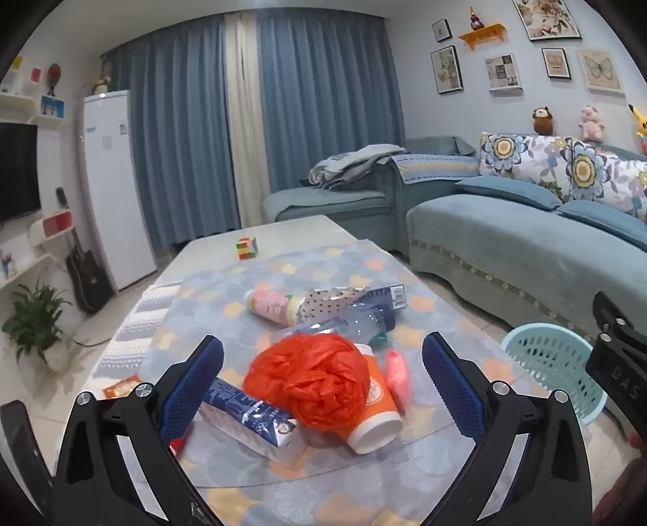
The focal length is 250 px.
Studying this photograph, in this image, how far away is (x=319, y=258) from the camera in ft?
2.179

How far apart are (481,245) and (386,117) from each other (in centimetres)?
209.5

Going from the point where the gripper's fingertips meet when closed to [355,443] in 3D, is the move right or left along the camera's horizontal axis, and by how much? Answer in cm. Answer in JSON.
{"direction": "right", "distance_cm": 2.8}

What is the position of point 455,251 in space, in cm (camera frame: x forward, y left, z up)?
(101.7, -59.7, 7.6)

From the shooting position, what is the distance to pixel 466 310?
97.9 cm

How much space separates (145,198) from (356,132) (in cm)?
218.0

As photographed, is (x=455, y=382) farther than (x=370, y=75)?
No

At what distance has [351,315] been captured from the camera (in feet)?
1.009

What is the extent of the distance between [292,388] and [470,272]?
0.998 metres

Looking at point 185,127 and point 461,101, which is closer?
point 461,101

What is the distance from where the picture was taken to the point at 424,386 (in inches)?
10.11

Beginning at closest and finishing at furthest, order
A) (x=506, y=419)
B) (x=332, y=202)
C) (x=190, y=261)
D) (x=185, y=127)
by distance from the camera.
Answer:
(x=506, y=419)
(x=190, y=261)
(x=332, y=202)
(x=185, y=127)

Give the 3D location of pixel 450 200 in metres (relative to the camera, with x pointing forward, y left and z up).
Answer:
(1.126, -0.647, 0.346)

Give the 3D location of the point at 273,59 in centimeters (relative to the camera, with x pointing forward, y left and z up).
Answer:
(174.9, 48.5, 202.3)

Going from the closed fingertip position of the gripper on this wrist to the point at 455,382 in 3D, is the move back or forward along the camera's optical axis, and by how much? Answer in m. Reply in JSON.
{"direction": "back", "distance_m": 0.056}

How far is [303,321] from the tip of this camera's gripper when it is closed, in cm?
20.2

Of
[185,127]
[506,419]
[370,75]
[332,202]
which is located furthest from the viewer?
[370,75]

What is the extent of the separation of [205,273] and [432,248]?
103.8cm

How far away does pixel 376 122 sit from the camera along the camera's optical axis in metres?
2.282

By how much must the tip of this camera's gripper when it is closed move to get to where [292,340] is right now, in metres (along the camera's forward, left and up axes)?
(0.124, 0.033, -0.042)

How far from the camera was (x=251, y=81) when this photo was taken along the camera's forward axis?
5.929 ft

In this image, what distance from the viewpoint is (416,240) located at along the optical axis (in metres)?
1.289

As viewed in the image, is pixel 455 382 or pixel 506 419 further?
pixel 455 382

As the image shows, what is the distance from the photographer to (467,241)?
92.4 cm

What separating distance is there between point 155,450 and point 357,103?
2.748 meters

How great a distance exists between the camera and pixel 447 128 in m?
1.795

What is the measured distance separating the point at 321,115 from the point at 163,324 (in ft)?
7.659
